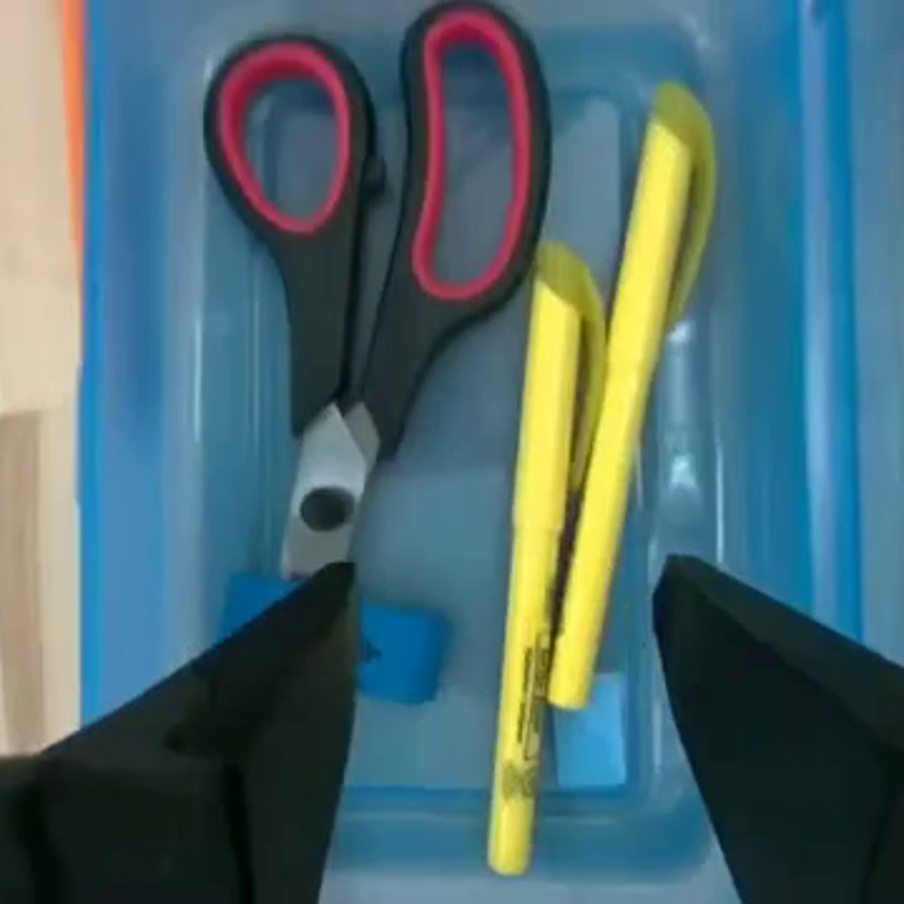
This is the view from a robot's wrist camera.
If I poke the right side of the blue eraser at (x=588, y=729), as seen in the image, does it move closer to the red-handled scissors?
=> yes
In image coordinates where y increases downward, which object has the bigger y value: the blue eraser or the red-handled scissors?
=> the blue eraser
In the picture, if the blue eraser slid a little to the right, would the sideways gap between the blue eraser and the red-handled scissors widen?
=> yes
